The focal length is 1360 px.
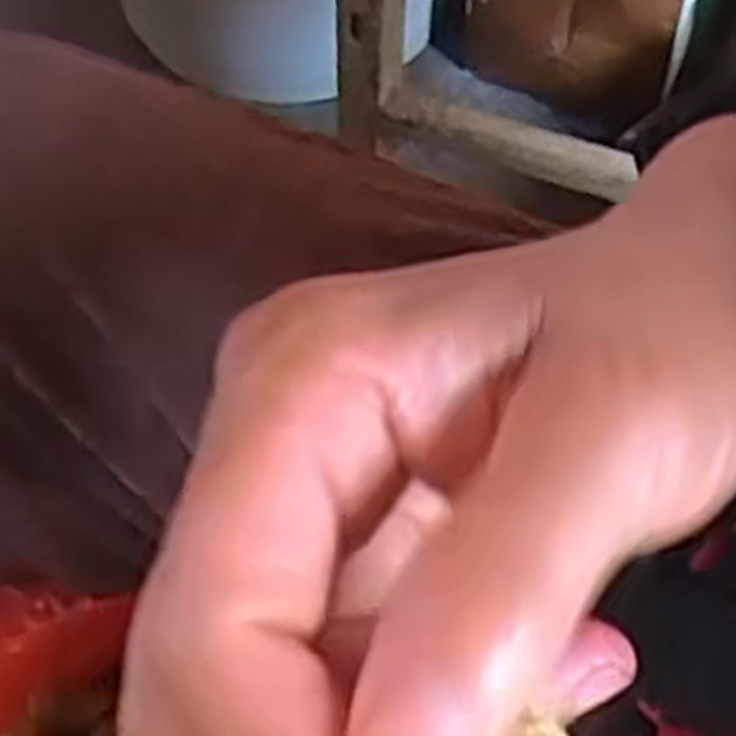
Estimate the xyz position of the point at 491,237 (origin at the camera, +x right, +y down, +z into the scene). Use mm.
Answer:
(37, -39, 407)

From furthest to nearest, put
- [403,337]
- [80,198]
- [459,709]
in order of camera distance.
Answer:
[80,198]
[403,337]
[459,709]

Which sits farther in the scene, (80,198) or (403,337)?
(80,198)

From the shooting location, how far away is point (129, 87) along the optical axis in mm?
395

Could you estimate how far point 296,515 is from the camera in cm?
17.5

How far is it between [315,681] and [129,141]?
240 mm

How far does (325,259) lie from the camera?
384mm

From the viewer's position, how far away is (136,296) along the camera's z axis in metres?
0.364

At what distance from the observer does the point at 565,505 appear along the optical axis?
0.167 meters

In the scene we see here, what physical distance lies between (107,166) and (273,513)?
219mm

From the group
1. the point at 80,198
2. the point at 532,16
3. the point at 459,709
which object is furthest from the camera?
the point at 532,16

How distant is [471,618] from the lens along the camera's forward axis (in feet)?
0.539

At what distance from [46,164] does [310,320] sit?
20.4 cm

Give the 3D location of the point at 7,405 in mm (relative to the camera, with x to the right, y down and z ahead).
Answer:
(-103, 10, 398)

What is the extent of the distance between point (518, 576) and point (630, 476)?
0.75 inches

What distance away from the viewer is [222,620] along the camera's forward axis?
167 millimetres

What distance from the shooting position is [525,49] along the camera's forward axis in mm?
941

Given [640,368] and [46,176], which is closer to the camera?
[640,368]

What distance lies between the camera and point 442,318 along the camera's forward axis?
18.6cm

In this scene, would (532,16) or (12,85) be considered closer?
(12,85)

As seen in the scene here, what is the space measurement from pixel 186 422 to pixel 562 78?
25.62 inches

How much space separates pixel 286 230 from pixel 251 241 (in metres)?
0.012

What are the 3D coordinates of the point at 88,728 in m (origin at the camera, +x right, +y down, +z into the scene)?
(-0.117, 0.150, 0.607)
